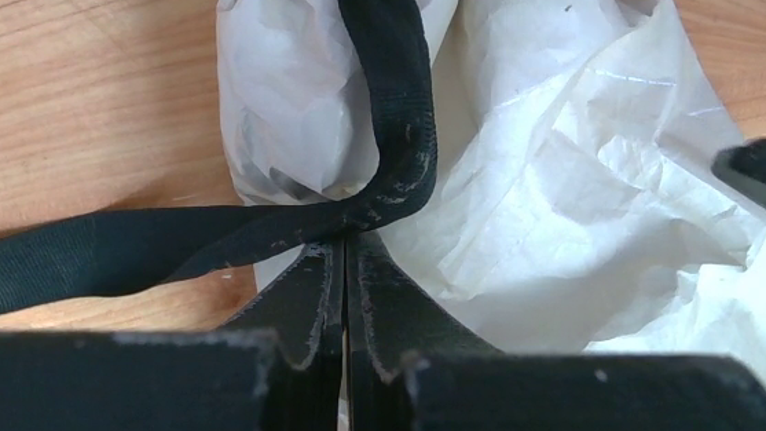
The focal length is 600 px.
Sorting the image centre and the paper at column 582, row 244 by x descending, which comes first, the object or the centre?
the object
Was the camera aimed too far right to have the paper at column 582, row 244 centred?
no
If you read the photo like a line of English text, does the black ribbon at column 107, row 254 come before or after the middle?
before
